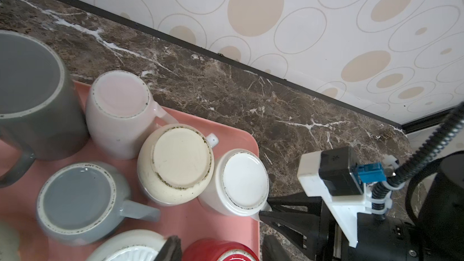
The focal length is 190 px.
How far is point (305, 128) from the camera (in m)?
0.454
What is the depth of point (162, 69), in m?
0.342
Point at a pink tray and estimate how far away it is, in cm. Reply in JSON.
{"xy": [187, 221], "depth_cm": 27.7}
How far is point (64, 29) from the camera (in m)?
0.291
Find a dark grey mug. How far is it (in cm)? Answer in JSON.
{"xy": [15, 90], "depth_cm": 14.7}
